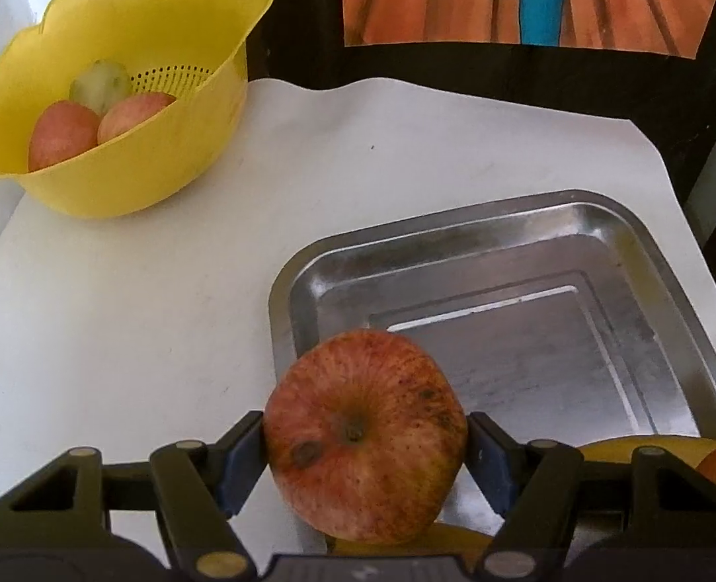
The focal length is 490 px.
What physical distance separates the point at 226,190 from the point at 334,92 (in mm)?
127

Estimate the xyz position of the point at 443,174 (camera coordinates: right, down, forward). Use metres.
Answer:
(0.054, -0.074, 0.302)

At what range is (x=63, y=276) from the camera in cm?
26.7

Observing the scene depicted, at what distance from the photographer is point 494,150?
1.045 feet

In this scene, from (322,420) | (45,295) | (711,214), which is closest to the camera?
(322,420)

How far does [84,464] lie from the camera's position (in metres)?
0.081

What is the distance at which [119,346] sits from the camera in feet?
0.777

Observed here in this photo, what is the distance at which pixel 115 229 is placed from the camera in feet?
0.941

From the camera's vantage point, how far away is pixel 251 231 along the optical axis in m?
0.279

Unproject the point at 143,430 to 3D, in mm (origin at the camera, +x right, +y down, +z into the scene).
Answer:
(-102, 65, 210)

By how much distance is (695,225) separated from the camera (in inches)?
34.78

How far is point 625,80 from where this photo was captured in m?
0.663

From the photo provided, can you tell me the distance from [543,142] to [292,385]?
0.914ft

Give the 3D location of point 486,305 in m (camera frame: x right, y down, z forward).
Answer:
(0.064, 0.007, 0.237)

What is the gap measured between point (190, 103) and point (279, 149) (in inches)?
4.17

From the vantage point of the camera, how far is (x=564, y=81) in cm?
66.3

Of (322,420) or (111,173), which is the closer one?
(322,420)

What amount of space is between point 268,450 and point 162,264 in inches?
6.88

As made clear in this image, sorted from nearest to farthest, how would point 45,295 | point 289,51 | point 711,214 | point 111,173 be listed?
point 111,173 < point 45,295 < point 289,51 < point 711,214

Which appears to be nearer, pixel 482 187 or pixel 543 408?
pixel 543 408

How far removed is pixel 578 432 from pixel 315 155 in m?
0.232

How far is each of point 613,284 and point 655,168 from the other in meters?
0.144
